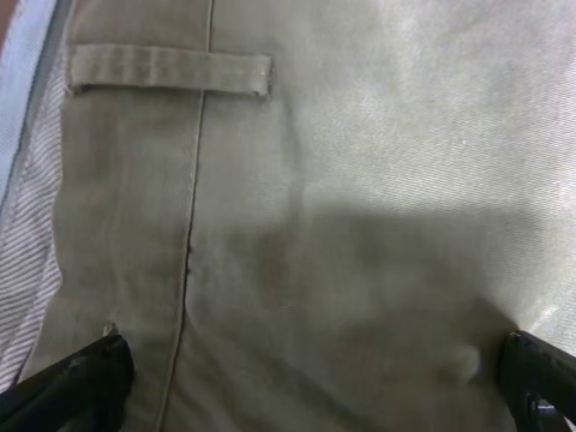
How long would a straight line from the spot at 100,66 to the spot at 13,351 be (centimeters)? 8.2 centimeters
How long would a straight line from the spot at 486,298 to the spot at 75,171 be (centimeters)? 11.5 centimeters
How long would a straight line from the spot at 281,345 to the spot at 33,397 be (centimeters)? 5.1 centimeters
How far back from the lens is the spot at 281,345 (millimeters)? 97 millimeters
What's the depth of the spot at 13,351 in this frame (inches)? 4.4 inches
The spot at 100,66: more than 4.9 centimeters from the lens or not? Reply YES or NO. YES
